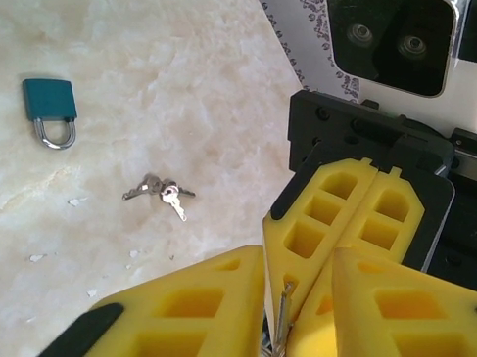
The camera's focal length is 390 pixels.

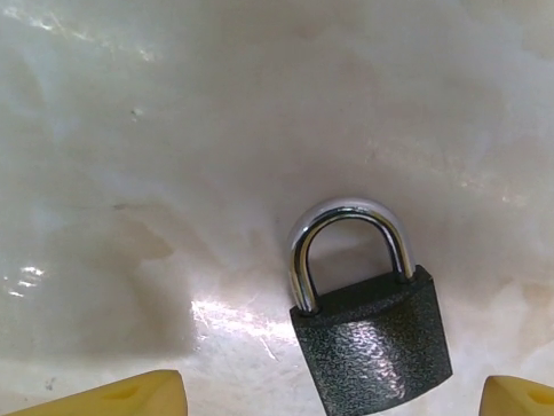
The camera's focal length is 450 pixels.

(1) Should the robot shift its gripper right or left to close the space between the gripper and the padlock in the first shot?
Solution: left
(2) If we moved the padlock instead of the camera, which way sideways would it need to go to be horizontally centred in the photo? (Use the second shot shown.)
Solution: left
